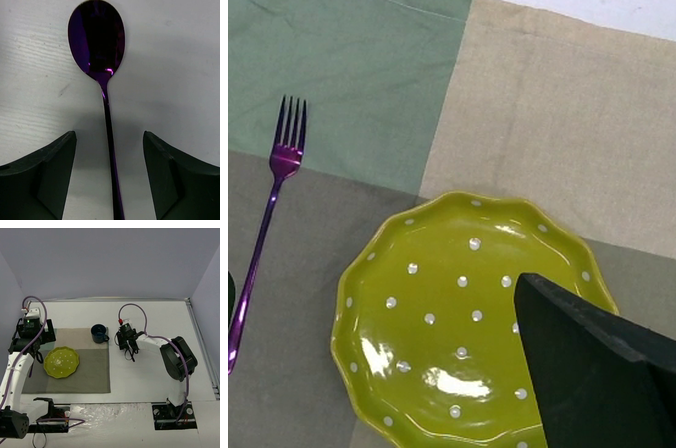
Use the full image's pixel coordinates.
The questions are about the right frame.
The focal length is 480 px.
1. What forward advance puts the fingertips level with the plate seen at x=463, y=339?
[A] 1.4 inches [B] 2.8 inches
B
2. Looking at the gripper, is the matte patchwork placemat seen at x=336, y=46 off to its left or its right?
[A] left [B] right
A
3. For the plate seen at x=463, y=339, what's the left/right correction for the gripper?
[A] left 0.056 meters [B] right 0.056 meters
B
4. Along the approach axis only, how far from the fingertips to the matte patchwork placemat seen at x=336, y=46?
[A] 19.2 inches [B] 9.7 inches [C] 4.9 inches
B
